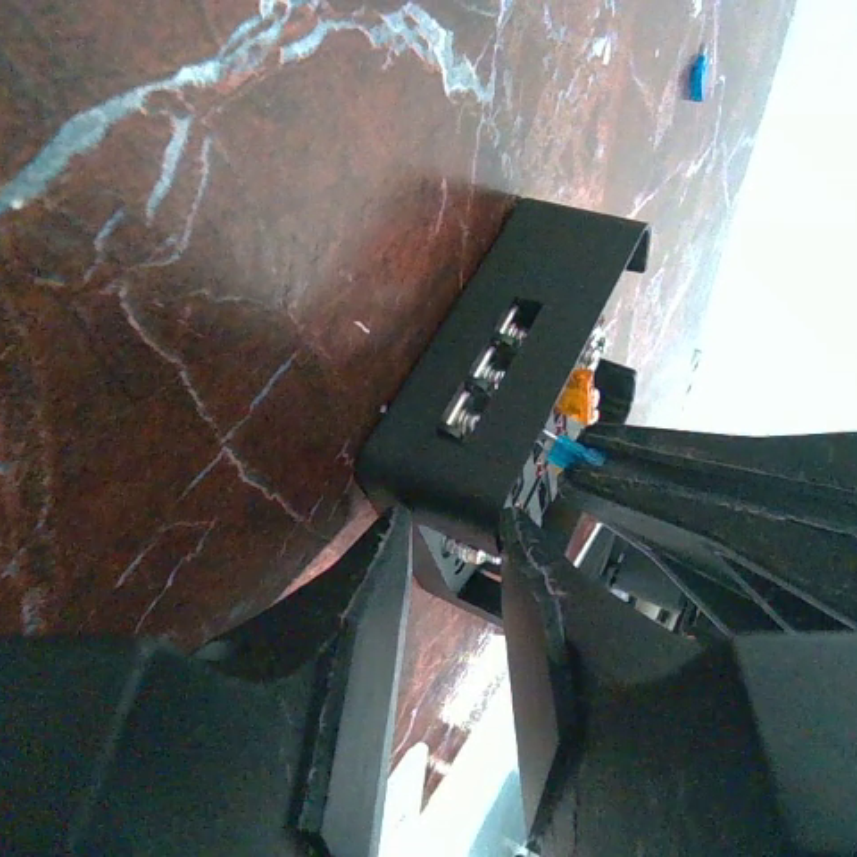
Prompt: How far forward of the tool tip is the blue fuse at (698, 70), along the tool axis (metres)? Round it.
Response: 0.23

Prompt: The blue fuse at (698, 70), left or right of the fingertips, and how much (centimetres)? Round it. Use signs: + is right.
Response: 11

